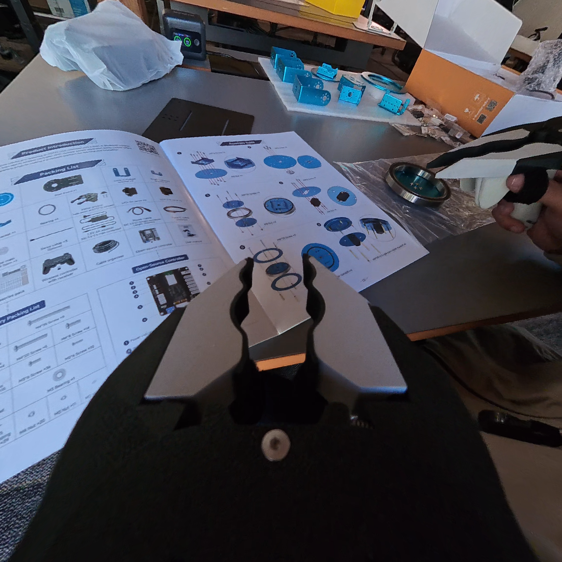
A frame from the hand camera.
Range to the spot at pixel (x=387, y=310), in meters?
Approx. 0.217 m.
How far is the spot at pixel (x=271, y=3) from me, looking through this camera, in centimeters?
Approx. 107.3 cm.
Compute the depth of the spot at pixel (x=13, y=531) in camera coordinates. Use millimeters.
Approx. 577 mm.
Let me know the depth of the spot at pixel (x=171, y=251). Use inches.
Approx. 7.5 in.
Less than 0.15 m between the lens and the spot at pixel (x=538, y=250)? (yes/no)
No.
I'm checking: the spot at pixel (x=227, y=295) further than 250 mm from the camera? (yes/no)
No.
